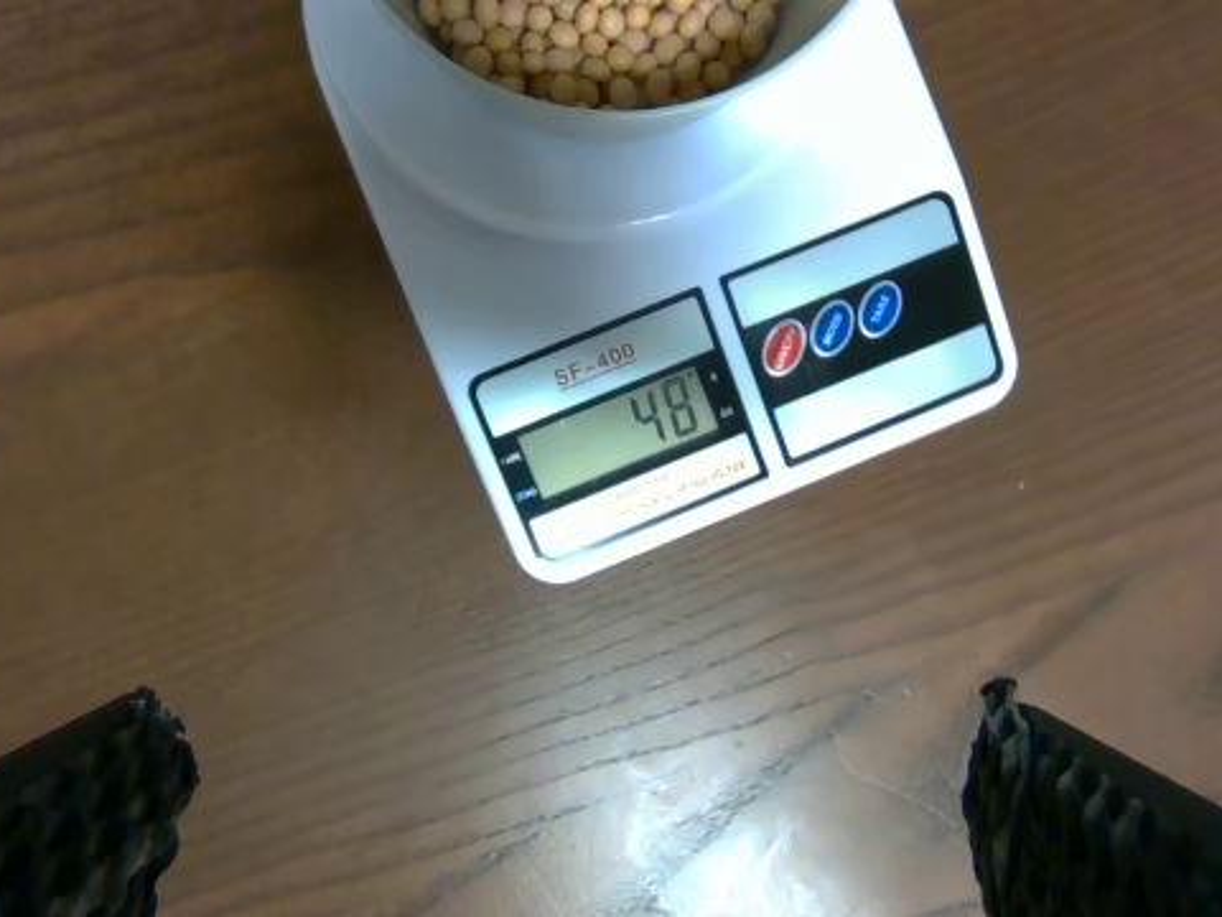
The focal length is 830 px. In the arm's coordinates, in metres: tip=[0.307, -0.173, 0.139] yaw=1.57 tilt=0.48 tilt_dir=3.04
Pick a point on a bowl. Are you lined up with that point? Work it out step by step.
Bowl: pixel (528, 154)
Where the gripper would land: (551, 587)
Offset right in the image ≈ -0.008 m
Offset up in the image ≈ 0.111 m
Image right, in the arm's axes = (cos(yaw), sin(yaw)) = (cos(1.57), sin(1.57)) = (0.001, 1.000)
Image up, in the arm's axes = (-sin(yaw), cos(yaw)) = (-1.000, 0.001)
Move = offset right × image right + offset up × image up = -0.008 × (0.001, 1.000) + 0.111 × (-1.000, 0.001) = (-0.111, -0.008) m
New position = tip + move = (0.307, -0.173) + (-0.111, -0.008) = (0.196, -0.181) m
Length of the move = √((-0.111)² + (-0.008)²) = 0.111 m
Lined up (within 0.02 m)? 0.111 ≥ 0.02, so no
